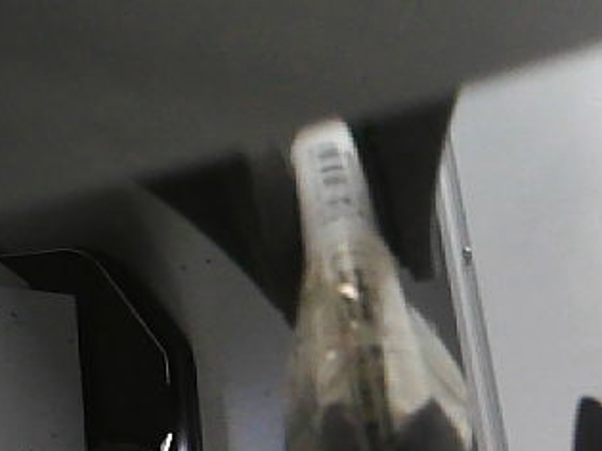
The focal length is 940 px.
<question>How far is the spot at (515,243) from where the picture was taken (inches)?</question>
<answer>It's roughly 17 in from the lens.</answer>
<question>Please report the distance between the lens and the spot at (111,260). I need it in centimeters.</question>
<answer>About 108 cm.</answer>
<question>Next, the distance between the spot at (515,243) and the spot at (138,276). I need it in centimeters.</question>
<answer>That's roughly 77 cm.</answer>
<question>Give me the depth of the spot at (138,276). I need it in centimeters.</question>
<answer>I'd estimate 113 cm.</answer>
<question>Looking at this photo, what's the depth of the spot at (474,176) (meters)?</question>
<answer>Somewhere near 0.44 m.</answer>
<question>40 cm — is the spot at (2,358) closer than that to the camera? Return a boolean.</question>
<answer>false</answer>
